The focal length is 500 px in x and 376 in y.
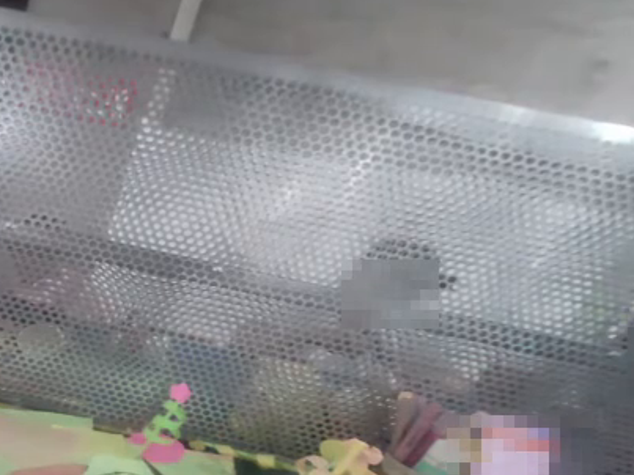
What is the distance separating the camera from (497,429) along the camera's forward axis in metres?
0.54

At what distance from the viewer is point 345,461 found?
1.283 ft

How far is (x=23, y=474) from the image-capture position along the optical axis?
196 mm

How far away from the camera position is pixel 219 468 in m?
0.45

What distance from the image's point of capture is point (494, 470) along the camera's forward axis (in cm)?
52.6

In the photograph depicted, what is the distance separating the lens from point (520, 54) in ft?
7.29
